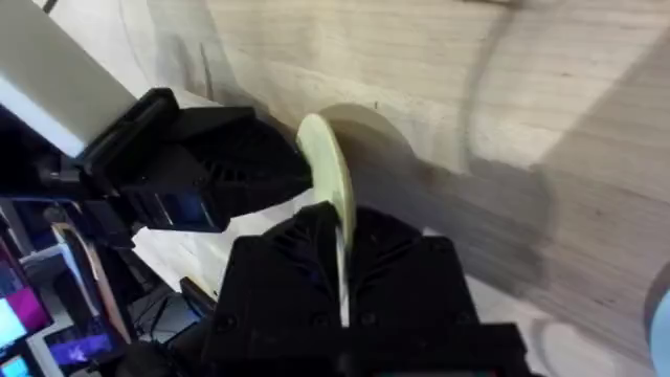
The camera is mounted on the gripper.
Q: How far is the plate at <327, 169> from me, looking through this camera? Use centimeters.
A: Around 20.3 cm
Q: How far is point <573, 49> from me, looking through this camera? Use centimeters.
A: Around 13.8 cm
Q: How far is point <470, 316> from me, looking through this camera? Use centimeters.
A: Around 11.8 cm
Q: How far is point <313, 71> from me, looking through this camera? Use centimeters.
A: Around 22.7 cm
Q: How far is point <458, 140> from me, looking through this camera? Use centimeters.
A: Around 18.2 cm
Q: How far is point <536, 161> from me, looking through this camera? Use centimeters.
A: Around 16.2 cm
